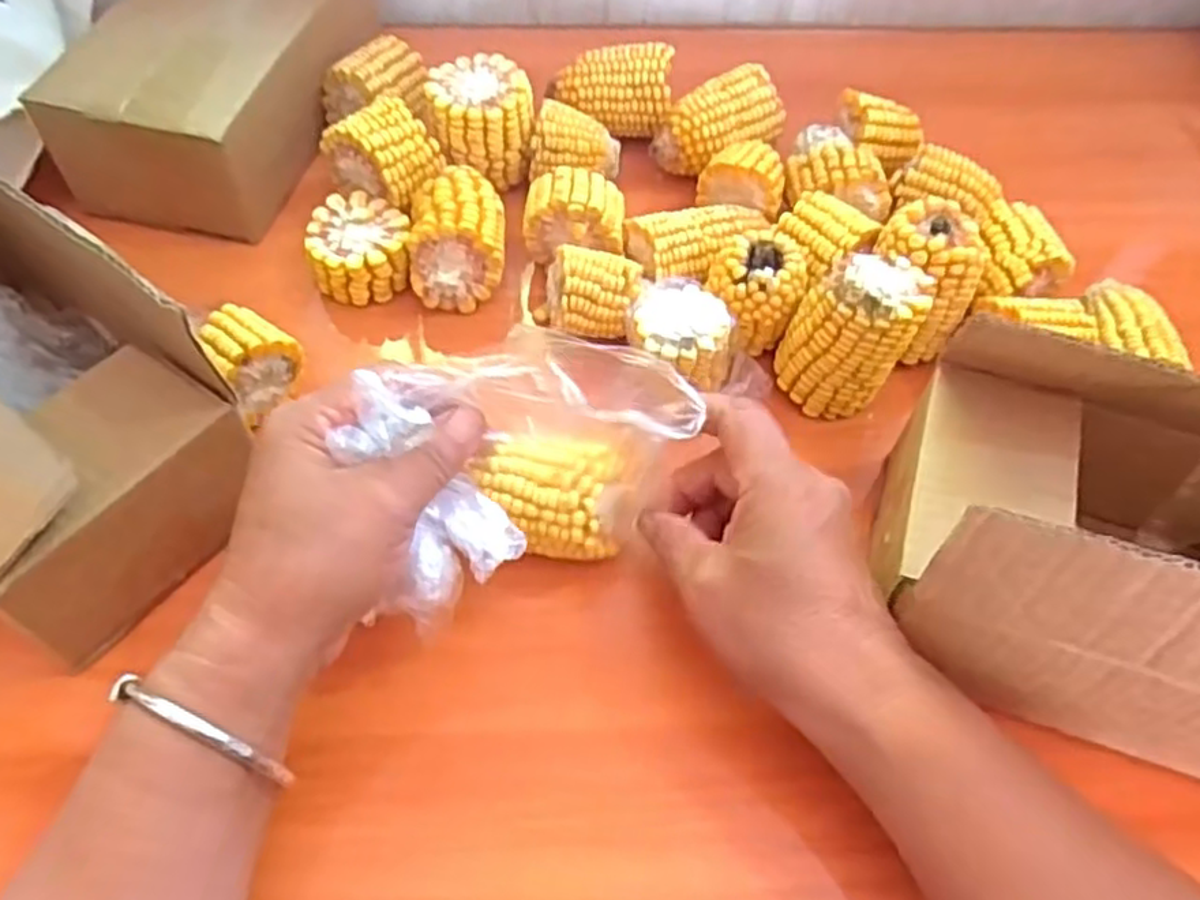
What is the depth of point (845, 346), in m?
0.387
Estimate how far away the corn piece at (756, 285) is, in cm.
43.7
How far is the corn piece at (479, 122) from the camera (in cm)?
49.5
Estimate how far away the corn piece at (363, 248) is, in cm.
47.5
